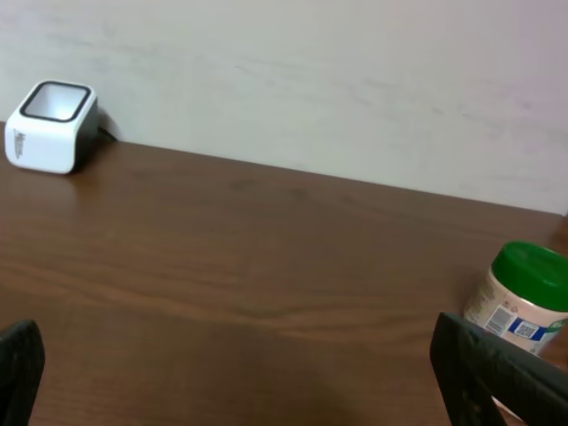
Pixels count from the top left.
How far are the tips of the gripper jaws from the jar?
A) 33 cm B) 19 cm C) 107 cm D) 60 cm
A
